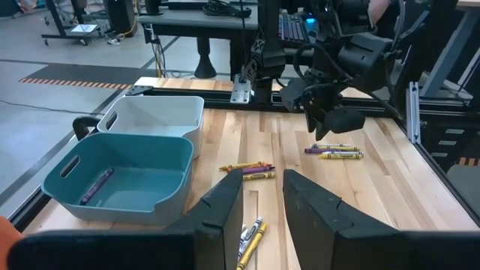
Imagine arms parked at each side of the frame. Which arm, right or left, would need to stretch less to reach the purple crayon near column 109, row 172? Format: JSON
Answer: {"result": "left"}
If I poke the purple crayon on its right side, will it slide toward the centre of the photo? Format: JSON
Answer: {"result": "no"}
